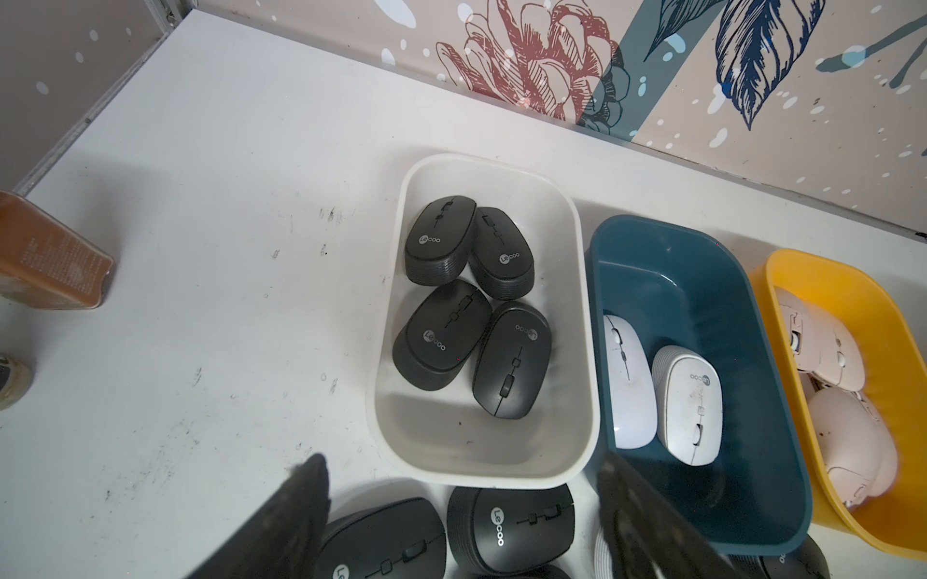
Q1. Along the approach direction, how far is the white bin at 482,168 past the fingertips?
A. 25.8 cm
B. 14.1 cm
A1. A. 25.8 cm

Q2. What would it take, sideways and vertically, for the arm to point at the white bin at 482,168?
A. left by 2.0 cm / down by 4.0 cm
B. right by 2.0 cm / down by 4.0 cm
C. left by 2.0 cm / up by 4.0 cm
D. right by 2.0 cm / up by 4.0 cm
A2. D. right by 2.0 cm / up by 4.0 cm

